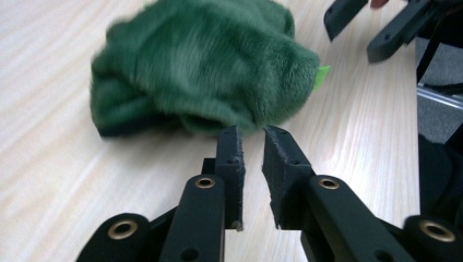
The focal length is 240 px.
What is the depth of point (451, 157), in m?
0.287
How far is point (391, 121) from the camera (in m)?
0.211
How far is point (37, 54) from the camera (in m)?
0.228
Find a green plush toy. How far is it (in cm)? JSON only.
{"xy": [203, 66], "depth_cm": 15.2}
